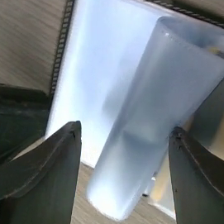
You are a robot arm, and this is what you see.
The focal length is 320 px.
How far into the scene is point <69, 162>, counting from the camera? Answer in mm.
125 mm.

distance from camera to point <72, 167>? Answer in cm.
13.2 cm.

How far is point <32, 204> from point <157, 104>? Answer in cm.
7.6 cm.

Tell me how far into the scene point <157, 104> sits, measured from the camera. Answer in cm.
14.0 cm.

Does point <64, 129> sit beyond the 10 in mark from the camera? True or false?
False.

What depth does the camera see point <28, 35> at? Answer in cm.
20.0 cm.

